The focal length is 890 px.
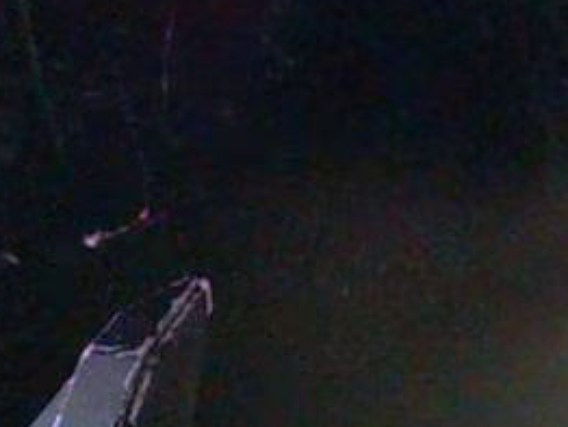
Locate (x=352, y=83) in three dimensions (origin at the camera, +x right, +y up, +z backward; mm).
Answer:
(20, 38, -261)

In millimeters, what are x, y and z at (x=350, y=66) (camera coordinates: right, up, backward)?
(20, 43, -264)

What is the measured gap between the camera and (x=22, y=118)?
17.9 cm

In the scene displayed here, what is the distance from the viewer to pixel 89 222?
18.1 centimetres

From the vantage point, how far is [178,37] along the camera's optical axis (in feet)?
0.714

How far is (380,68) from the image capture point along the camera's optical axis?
0.274m

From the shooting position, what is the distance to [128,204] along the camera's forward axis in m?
0.189

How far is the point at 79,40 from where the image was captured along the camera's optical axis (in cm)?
19.6

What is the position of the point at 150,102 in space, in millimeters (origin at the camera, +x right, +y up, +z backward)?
(-30, 25, -204)

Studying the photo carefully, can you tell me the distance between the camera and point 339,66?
0.853ft

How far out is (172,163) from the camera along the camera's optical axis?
20.1cm

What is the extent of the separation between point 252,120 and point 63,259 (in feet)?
0.230

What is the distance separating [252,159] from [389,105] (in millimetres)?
68

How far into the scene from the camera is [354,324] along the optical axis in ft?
0.736

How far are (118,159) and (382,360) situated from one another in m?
0.085
